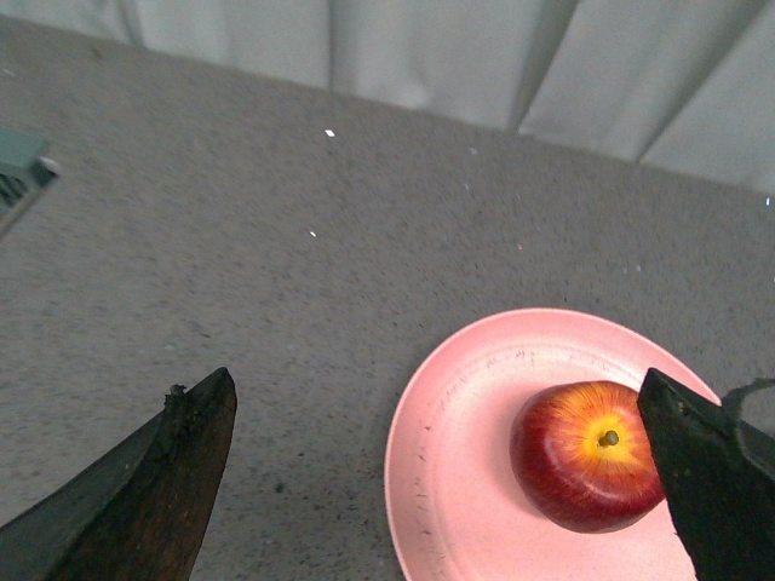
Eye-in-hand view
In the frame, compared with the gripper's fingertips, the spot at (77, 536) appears lower.
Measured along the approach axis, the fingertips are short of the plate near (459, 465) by 11.8 centimeters.
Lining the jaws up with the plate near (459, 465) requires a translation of 3.3 centimeters right and 16.1 centimeters down.
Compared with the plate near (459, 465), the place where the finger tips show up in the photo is higher.
